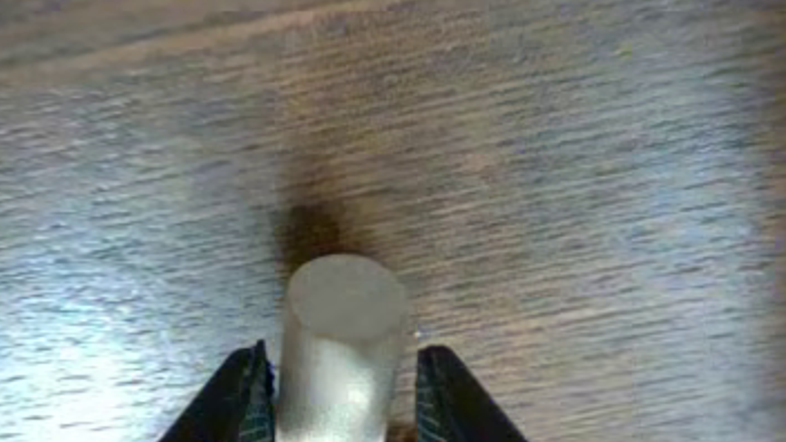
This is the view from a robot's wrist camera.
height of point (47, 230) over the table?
0 mm
